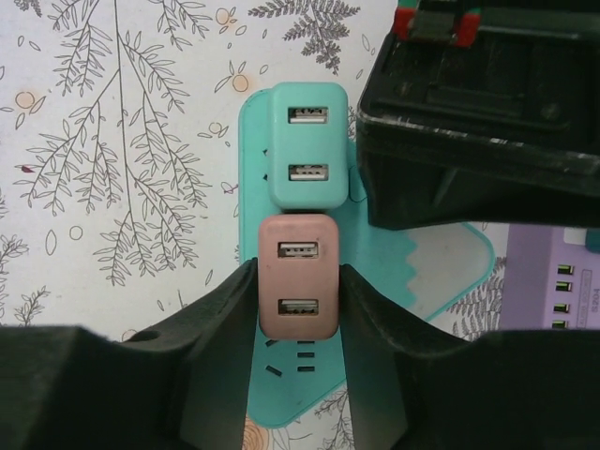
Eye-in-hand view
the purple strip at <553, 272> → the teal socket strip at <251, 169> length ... 17.5 centimeters
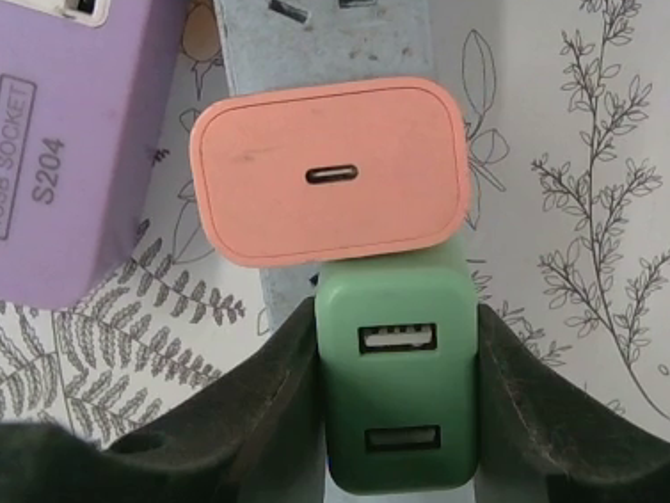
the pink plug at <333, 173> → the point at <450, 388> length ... 4.0 centimeters
